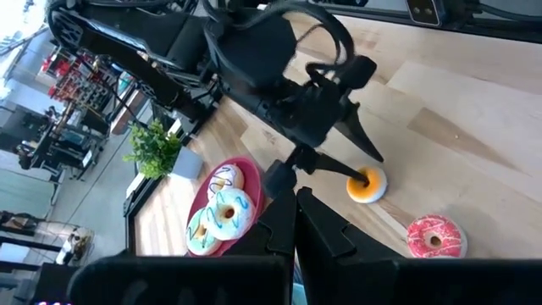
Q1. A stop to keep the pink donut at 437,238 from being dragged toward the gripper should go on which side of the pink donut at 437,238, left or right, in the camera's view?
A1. left

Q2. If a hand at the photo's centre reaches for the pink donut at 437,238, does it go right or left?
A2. right

